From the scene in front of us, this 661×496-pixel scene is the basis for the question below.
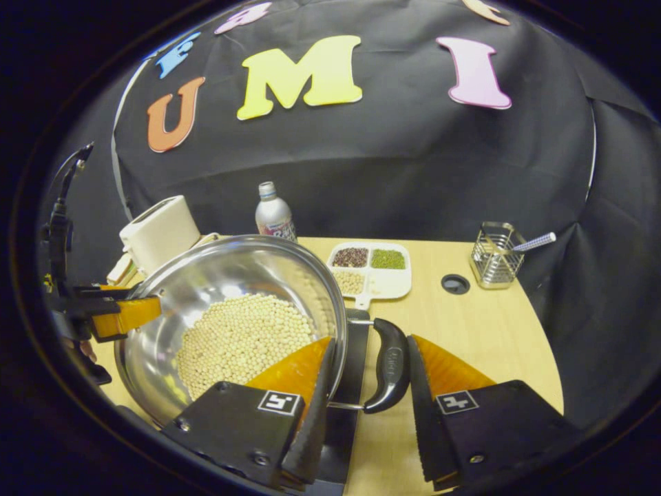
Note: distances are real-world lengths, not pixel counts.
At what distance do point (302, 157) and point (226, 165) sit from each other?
0.853ft

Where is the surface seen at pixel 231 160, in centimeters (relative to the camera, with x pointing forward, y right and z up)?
(58.7, -31.9, 30.1)

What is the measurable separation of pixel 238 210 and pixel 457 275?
26.50 inches

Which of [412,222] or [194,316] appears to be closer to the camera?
[194,316]

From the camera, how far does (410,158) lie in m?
0.482

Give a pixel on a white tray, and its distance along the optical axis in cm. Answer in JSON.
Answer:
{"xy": [372, 270], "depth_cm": 40.0}

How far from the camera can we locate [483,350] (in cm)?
21.6

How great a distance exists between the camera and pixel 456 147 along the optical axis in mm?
425

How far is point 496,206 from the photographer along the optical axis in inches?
18.51

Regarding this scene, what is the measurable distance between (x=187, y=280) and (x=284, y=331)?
0.534ft

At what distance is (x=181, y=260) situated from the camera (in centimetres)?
25.2

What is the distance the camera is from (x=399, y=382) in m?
0.099

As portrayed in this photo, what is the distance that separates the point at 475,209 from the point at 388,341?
54.3cm

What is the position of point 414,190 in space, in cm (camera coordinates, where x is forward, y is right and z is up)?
(52.8, 21.4, 17.2)

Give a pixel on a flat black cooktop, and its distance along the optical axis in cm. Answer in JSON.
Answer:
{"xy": [353, 372], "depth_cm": 20.3}

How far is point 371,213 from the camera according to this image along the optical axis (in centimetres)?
60.2

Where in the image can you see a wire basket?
[495,256]

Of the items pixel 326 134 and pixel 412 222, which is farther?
pixel 412 222

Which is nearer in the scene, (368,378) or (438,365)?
(438,365)

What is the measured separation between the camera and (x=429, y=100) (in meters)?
0.375
